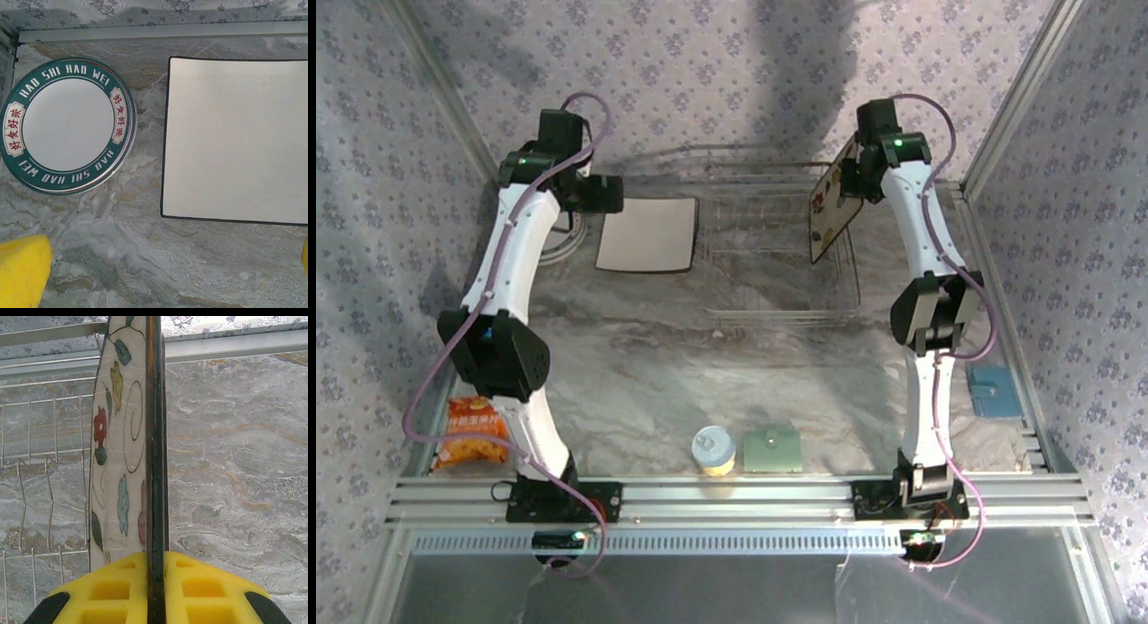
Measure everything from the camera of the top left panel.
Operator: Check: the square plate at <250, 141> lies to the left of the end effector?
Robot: Nope
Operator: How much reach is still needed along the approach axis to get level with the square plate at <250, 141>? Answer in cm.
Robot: ~25.2 centimeters
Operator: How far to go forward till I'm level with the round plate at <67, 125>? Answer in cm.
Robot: ~26.1 centimeters
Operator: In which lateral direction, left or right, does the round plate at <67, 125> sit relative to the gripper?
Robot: Left
